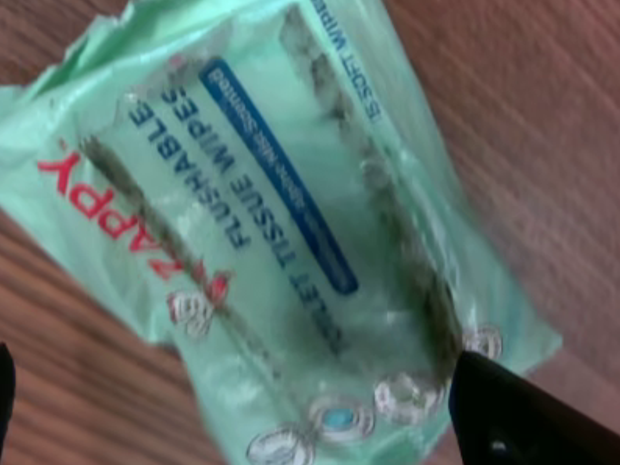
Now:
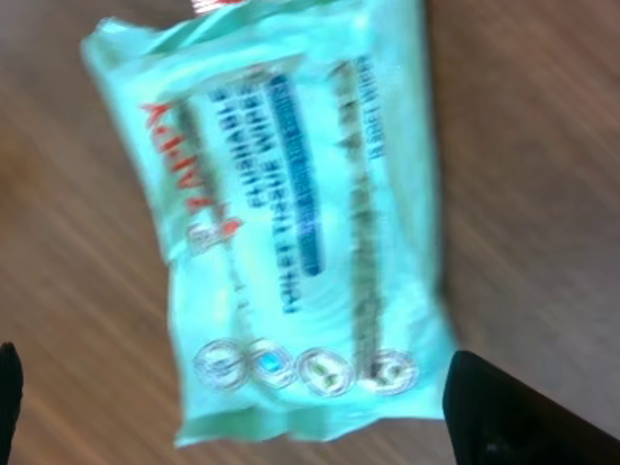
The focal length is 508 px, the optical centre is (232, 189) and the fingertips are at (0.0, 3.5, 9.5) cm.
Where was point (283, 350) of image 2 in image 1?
[347, 396]
